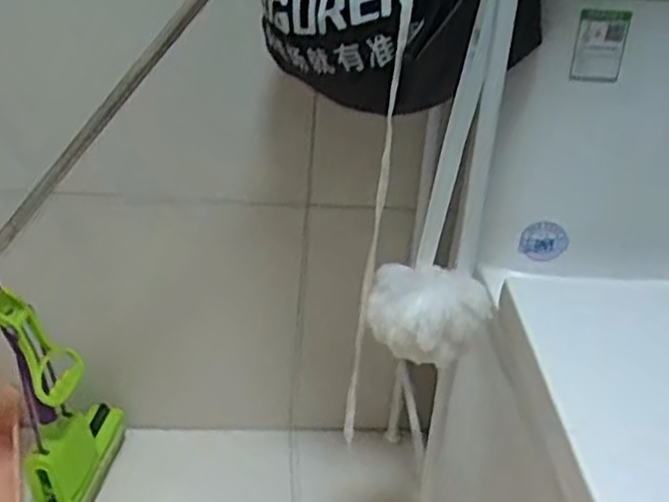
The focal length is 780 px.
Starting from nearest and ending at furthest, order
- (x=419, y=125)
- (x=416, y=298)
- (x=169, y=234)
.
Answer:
(x=416, y=298) → (x=419, y=125) → (x=169, y=234)

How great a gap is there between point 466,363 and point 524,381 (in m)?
0.060

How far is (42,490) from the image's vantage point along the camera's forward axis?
1010 millimetres

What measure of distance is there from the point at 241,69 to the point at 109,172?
0.278m

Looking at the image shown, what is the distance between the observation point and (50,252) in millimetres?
1169

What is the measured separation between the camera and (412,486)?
4.010ft

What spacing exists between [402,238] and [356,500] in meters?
0.406

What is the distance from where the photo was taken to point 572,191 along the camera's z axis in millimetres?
1025

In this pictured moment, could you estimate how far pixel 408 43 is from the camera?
67.3 centimetres

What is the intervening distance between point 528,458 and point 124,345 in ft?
2.303

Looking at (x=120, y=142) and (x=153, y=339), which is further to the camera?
(x=153, y=339)

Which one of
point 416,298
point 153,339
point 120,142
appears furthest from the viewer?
point 153,339

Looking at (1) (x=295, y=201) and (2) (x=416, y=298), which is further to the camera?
(1) (x=295, y=201)

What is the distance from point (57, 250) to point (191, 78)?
1.277ft

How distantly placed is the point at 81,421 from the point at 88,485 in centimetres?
8.6

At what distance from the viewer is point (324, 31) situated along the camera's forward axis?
26.62 inches

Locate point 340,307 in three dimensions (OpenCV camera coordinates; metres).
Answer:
(0.010, 0.087, 1.207)

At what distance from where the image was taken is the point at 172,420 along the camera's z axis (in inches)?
53.03

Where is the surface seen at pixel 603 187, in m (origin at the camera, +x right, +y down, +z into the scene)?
(0.353, -0.083, 1.033)

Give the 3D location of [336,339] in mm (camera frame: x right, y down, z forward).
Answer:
(4, 141, 1255)

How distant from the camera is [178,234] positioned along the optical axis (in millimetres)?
1143

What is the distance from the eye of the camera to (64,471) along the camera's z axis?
1008 mm

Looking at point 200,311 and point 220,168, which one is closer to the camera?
point 220,168
